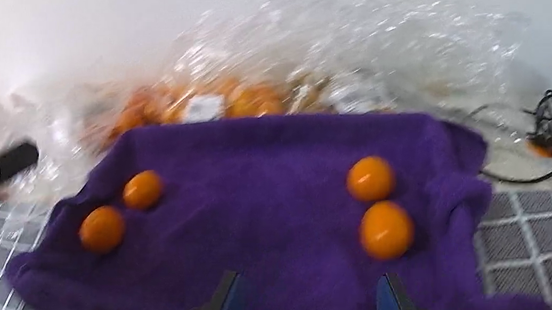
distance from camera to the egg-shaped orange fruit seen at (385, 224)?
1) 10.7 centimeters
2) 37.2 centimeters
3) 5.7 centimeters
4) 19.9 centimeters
4) 19.9 centimeters
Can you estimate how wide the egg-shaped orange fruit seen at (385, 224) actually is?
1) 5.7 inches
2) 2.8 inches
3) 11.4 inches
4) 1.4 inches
4) 1.4 inches
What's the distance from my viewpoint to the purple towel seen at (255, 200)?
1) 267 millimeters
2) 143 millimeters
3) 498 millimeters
1) 267 millimeters
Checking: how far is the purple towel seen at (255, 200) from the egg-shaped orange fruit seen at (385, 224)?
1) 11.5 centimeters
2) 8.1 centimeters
1) 11.5 centimeters
